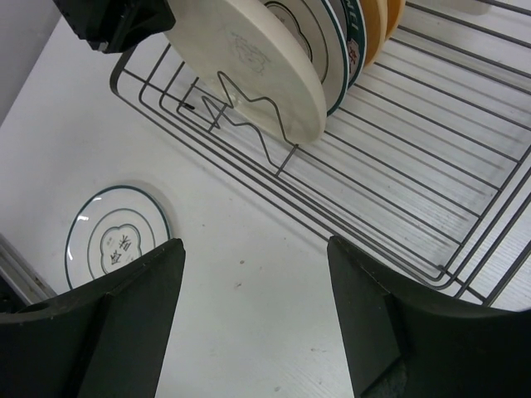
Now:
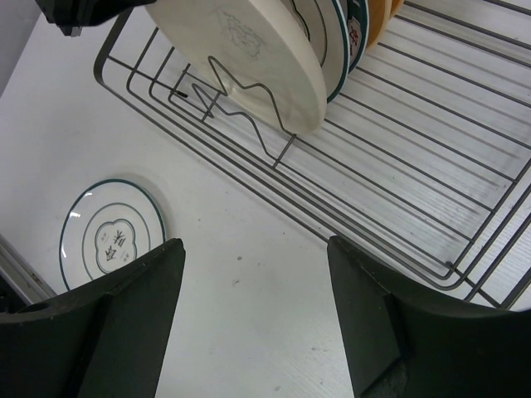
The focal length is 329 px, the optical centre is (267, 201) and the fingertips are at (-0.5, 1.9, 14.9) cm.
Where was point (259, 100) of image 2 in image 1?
[262, 113]
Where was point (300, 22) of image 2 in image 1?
[303, 44]
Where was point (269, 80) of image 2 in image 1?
[273, 94]
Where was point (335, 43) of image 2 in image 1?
[336, 61]
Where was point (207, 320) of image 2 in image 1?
[208, 322]
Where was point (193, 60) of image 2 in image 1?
[202, 74]
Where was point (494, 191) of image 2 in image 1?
[482, 199]
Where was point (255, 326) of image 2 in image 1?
[255, 328]
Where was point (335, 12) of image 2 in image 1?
[336, 34]
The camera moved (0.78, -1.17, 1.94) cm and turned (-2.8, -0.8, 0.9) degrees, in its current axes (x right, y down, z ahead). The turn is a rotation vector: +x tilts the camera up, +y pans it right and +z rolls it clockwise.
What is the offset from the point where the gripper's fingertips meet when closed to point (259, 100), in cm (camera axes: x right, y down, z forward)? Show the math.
In image 1: (262, 113)
Lens distortion: small
Without the rotation = (262, 113) rotated by (2.8, 0.8, -0.9) degrees = (265, 96)
Shift in x = 265 - 259 = 6 px, too small to triangulate
Depth ≈ 31.1 cm
Right of the camera = (x - centre x) * depth / focal length = (259 - 267) * 31.1 / 329 = -0.8 cm
Down from the camera = (y - centre y) * depth / focal length = (100 - 201) * 31.1 / 329 = -9.5 cm
From the fingertips = (right, down, depth) - fingertips = (-0.8, -9.5, 31.1) - (-0.5, 1.9, 14.9) = (-0.3, -11.4, 16.2) cm
If I closed now, would that point be between the fingertips? no
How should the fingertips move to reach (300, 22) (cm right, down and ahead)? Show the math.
In image 1: (303, 44)
Lens distortion: small
Without the rotation = (303, 44) rotated by (2.8, 0.8, -0.9) degrees = (306, 23)
Shift in x = 306 - 300 = 6 px, too small to triangulate
Depth ≈ 27.0 cm
Right of the camera = (x - centre x) * depth / focal length = (300 - 267) * 27.0 / 329 = 2.7 cm
Down from the camera = (y - centre y) * depth / focal length = (22 - 201) * 27.0 / 329 = -14.7 cm
From the fingertips = (right, down, depth) - fingertips = (2.7, -14.7, 27.0) - (-0.5, 1.9, 14.9) = (3.2, -16.6, 12.1) cm
If I closed now, would that point be between the fingertips? no
